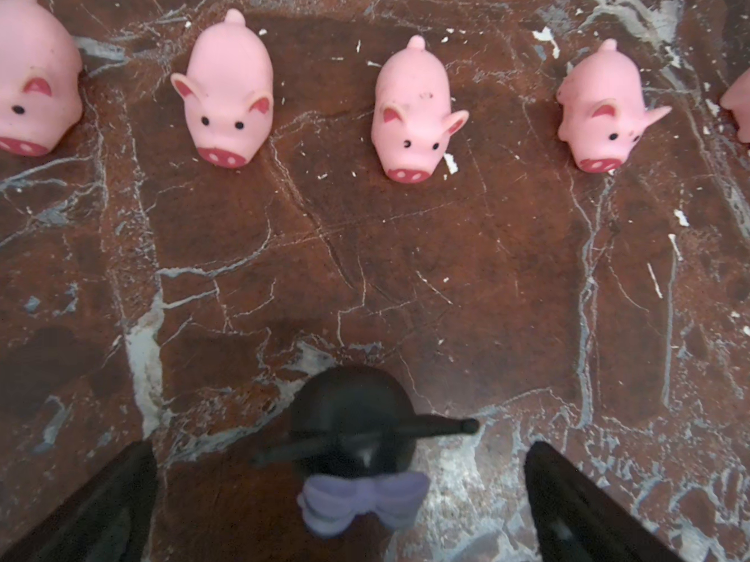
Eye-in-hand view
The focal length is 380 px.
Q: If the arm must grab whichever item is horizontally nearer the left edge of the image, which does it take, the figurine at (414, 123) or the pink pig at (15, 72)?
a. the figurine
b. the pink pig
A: b
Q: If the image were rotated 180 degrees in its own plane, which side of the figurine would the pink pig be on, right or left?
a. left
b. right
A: b
